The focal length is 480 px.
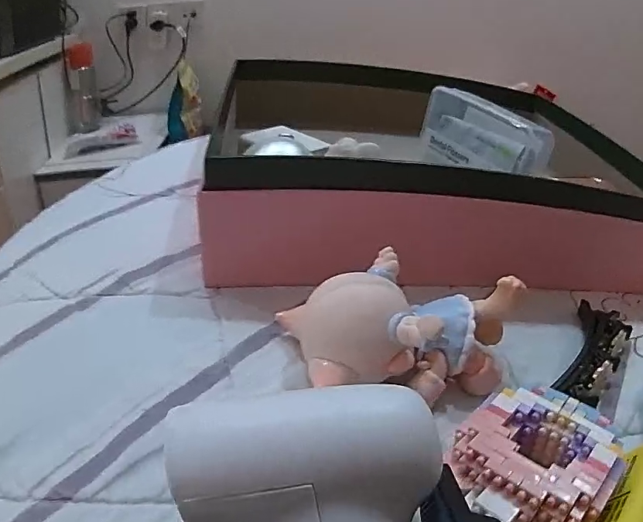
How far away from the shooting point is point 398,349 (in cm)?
14.7

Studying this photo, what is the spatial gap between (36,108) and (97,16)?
14.74 inches

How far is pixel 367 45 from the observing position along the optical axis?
50.24 inches

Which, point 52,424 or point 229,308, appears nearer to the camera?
point 52,424

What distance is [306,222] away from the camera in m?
0.194

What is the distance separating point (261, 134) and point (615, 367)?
0.787ft

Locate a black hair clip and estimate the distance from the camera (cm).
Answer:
[598,349], 17.6 cm

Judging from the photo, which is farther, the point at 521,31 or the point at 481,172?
the point at 521,31

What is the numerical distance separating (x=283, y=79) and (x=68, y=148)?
0.954 metres

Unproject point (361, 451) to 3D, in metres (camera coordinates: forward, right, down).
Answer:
(0.079, 0.007, 0.033)

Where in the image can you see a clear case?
[482,141]

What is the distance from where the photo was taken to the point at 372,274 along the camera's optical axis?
16.7cm

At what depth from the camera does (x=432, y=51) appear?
129.3 cm

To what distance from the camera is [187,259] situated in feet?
0.710

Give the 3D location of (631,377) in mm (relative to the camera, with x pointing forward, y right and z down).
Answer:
(176, 139, 46)

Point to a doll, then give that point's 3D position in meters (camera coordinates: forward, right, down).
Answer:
(393, 334), at (0.146, 0.022, 0.023)

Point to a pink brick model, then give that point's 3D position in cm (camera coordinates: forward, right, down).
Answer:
(540, 458), at (11.4, 6.1, 5.3)

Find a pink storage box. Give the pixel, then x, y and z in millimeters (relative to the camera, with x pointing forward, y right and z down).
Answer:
(439, 233), at (204, 51, -13)

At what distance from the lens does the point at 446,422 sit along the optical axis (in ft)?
0.490

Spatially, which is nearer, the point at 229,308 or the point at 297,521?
the point at 297,521

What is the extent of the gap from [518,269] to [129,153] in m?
1.038

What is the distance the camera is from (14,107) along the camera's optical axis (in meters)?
0.868
